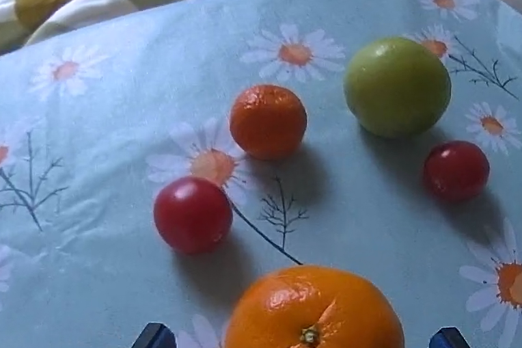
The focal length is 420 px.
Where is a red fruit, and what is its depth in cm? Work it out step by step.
Position in the image: (190, 206)
Opposite edges: (165, 187), (219, 241)
Apparent size = sqrt((219 - 165)^2 + (241 - 187)^2) = 76 px
Physical size ≈ 3.1 cm
Depth = focal length * physical size / apparent size = 420 * 3.1 / 76 = 17.1 cm
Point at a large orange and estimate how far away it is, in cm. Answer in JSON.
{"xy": [316, 344], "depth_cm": 11.6}
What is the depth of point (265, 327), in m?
0.121
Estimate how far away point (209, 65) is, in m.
0.235
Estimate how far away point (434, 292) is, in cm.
17.6
